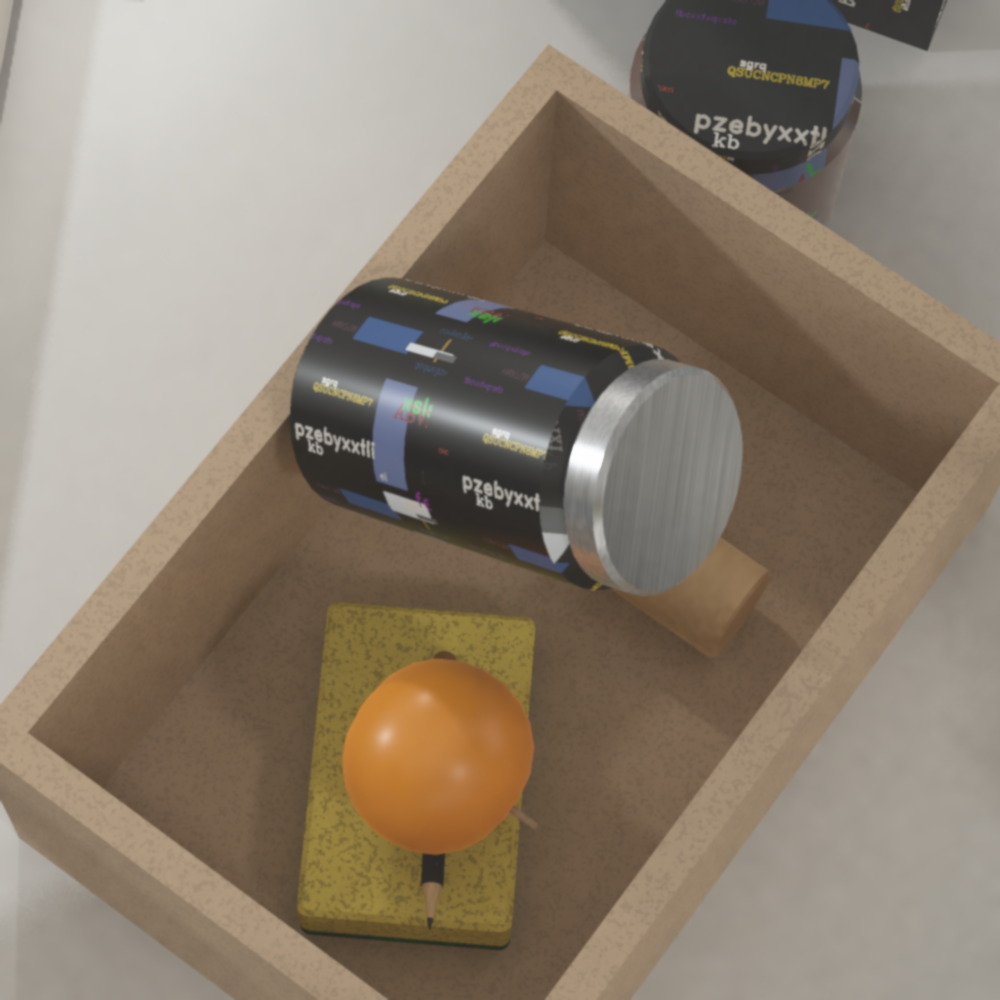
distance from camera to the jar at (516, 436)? It's roughly 92.4 cm from the lens.
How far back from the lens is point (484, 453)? 93.1 cm or so.
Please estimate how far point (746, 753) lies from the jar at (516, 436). Approximately 12.5 cm.
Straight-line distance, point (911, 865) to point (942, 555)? Just about 10.7 cm.
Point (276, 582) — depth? Approximately 110.0 cm.
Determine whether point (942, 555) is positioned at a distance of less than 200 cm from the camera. yep
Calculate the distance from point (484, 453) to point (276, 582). Approximately 18.9 cm.
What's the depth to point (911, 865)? Point (911, 865) sits about 107.2 cm away.
